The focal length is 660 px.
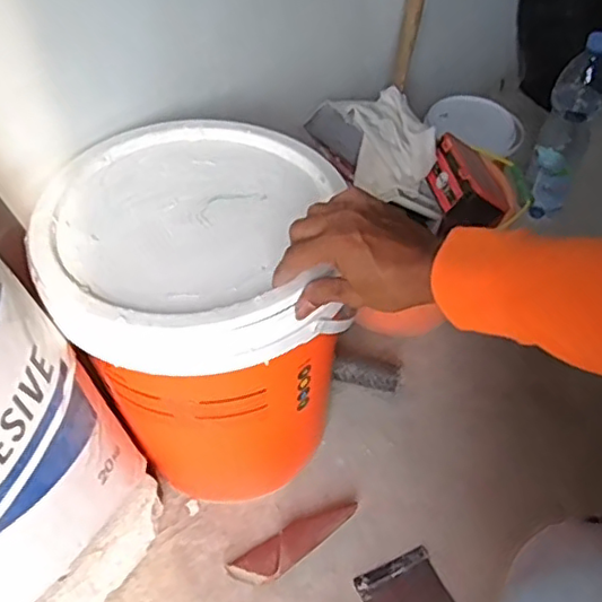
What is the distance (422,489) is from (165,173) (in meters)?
0.51

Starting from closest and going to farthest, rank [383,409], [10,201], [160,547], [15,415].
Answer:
[15,415] < [10,201] < [160,547] < [383,409]

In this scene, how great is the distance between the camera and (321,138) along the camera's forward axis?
3.294 feet

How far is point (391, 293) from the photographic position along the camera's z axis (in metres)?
0.53

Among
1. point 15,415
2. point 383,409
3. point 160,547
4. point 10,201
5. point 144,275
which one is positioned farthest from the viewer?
point 383,409

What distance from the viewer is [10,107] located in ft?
2.18

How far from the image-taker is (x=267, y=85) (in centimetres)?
95.7

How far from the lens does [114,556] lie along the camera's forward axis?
766 mm

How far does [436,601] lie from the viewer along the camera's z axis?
0.77m

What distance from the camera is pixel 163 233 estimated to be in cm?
66.7

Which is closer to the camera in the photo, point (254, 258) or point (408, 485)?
point (254, 258)

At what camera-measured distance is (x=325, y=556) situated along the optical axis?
0.82 metres

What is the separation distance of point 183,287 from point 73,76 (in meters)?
0.27

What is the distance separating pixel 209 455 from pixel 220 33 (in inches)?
21.01

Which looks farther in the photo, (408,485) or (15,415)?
(408,485)

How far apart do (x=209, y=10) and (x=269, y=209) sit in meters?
0.32

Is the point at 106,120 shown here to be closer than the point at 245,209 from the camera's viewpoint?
No

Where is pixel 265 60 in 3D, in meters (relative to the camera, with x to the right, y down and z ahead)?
(-0.044, -0.327, 0.941)

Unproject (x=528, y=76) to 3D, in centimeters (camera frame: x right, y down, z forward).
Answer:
(52.2, -51.3, 150.5)

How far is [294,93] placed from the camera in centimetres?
99.2

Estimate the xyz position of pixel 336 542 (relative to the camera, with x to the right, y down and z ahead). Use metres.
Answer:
(0.046, 0.310, 0.830)

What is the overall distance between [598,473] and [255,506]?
47.7 centimetres

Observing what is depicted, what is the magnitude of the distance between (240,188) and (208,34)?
0.27m
